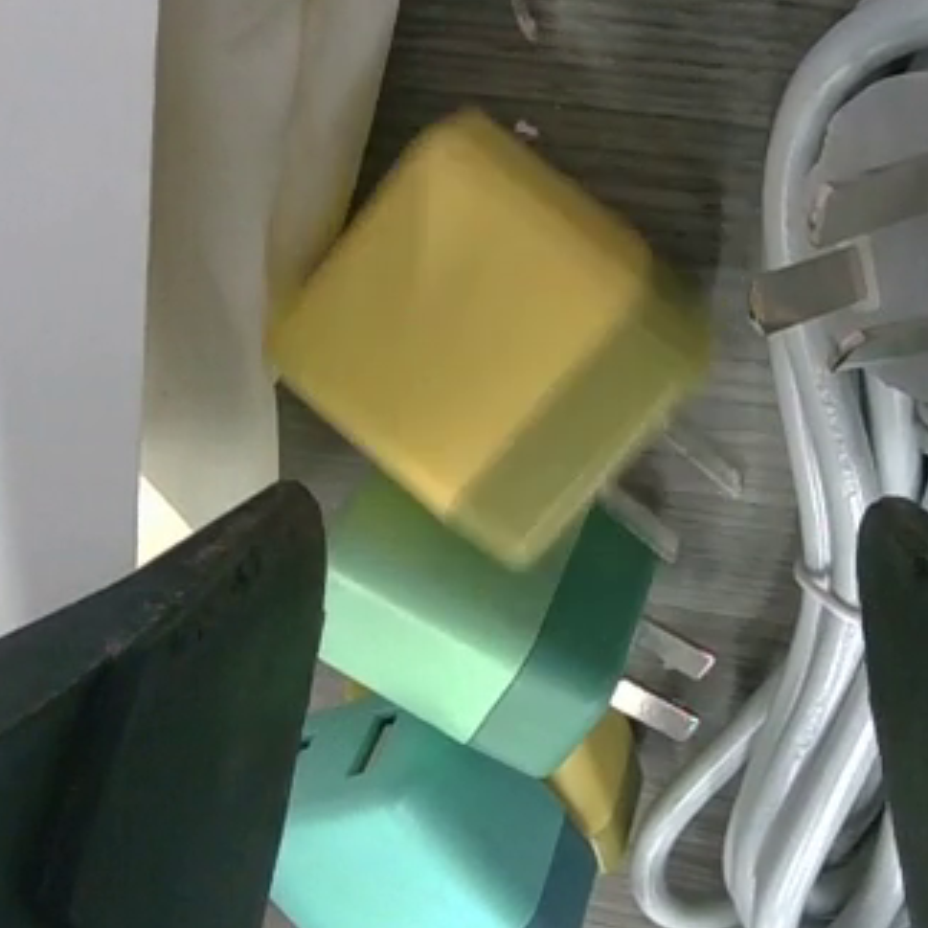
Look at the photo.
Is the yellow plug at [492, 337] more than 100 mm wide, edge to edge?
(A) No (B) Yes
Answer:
A
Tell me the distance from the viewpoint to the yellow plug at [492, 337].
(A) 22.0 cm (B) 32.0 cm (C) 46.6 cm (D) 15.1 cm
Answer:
D
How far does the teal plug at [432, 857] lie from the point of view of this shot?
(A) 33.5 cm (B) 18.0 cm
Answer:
B
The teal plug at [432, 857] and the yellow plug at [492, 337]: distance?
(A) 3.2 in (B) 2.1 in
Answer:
A
